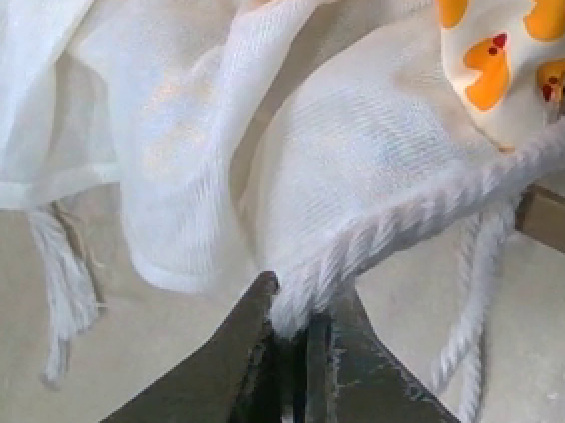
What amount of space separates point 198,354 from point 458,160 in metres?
0.080

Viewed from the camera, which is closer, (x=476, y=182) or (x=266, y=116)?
(x=476, y=182)

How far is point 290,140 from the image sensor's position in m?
0.186

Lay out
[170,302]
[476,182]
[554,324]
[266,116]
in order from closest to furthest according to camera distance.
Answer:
[476,182] < [266,116] < [554,324] < [170,302]

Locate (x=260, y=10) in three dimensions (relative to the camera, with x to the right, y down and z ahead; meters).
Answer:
(-0.004, -0.043, 0.180)

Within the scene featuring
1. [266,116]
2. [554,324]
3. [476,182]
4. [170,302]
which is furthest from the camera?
[170,302]

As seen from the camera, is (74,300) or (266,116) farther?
(74,300)

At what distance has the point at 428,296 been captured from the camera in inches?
11.28

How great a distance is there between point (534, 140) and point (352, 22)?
48 millimetres

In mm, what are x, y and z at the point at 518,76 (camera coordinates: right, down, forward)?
(46, -26, 163)

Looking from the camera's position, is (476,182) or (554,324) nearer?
(476,182)

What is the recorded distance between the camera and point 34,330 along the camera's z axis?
0.354 m

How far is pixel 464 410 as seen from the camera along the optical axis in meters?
0.279

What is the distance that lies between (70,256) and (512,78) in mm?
224

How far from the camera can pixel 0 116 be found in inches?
8.84

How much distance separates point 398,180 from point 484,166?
17 mm

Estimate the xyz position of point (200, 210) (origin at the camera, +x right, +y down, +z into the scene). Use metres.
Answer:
(-0.018, -0.001, 0.195)

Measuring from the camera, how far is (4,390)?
14.18 inches

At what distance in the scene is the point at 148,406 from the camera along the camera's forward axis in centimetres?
9.1

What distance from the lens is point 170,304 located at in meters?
0.328

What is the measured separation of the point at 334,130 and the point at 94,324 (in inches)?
7.58

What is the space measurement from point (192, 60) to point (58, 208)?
0.172 metres

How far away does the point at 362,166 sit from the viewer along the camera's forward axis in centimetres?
17.5
